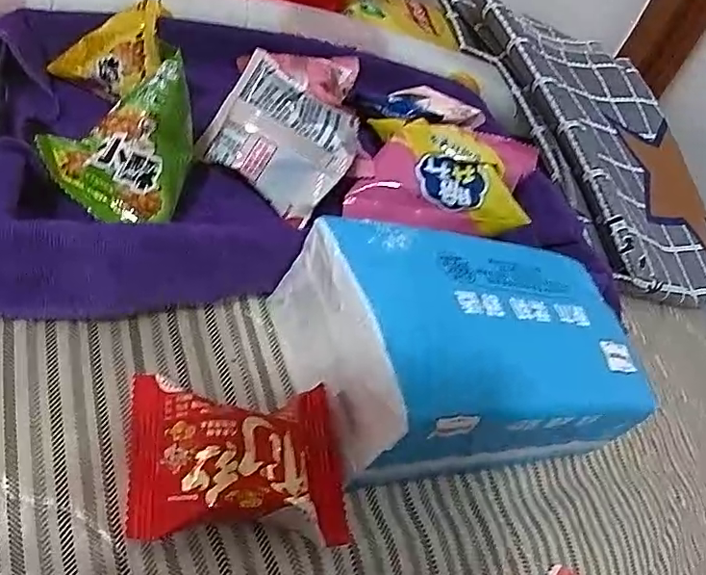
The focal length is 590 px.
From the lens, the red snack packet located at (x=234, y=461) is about 6.6in away.
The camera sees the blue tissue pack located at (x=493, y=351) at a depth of 7.9in.
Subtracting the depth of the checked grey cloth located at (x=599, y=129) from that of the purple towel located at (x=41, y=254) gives -13.9in.
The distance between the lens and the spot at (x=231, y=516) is 6.6in.
